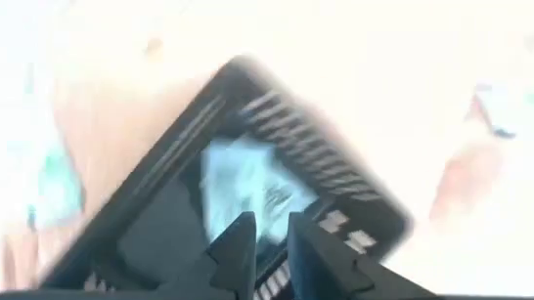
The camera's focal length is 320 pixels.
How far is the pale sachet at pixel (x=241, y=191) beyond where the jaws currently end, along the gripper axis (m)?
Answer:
Around 0.079 meters.
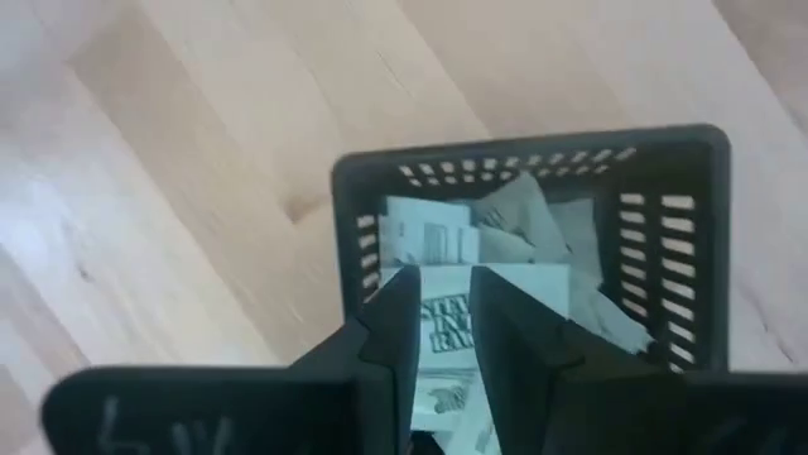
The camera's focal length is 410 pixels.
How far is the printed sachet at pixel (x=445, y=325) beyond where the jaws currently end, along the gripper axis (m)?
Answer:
Around 0.021 meters.
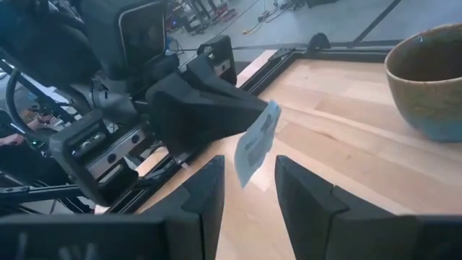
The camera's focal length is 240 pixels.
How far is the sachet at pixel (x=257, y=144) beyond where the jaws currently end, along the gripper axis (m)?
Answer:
Around 0.039 meters.
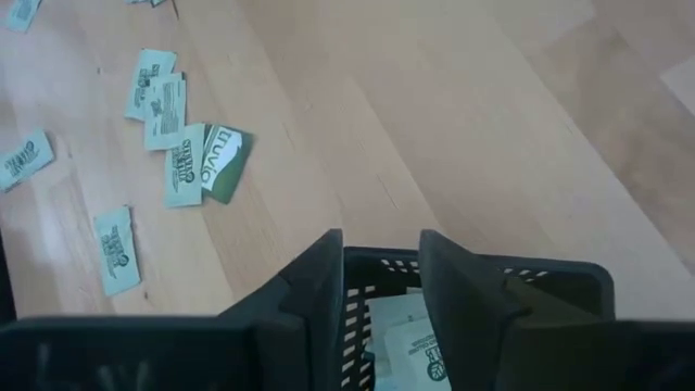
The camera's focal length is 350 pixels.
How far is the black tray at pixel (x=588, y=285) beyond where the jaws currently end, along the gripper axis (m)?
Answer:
Around 0.024 meters.
